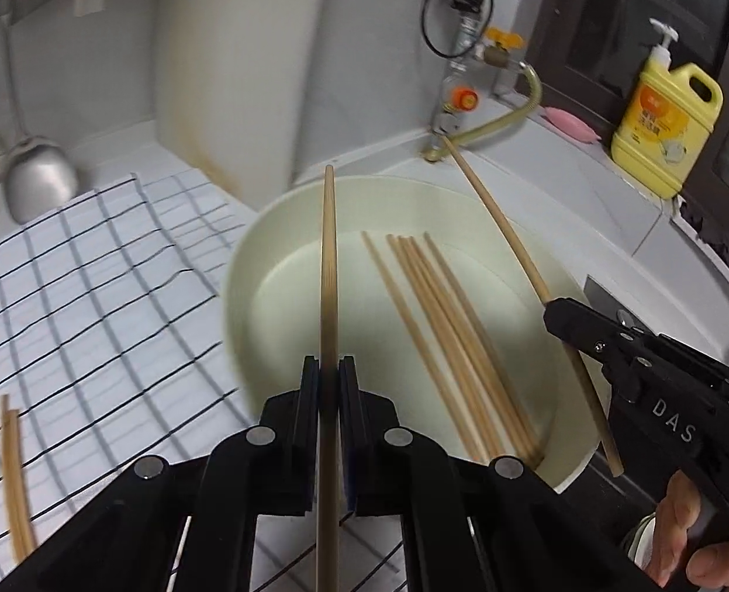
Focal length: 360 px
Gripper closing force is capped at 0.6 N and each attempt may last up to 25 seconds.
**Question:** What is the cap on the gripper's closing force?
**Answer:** The closing force is capped at 0.6 N.

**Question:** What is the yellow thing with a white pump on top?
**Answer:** A pump bottle with a handle

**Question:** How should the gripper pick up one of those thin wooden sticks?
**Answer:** Pinch it gently near the middle

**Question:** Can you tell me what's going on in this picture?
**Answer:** A black gripper holds a thin wooden stick over a pale round basin with more sticks in it, beside a checked cloth and a yellow pump bottle.

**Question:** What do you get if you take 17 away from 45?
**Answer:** 28

**Question:** closer to camera: the cream basin at <246, 260> or the pink soap dish at <571, 123>? Answer in JSON.
**Answer:** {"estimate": "cream basin"}

**Question:** Out of the yellow hose at <498, 120> and the spot at <54, 296>, which one is the farther away? Answer in JSON.
**Answer:** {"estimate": "yellow hose"}

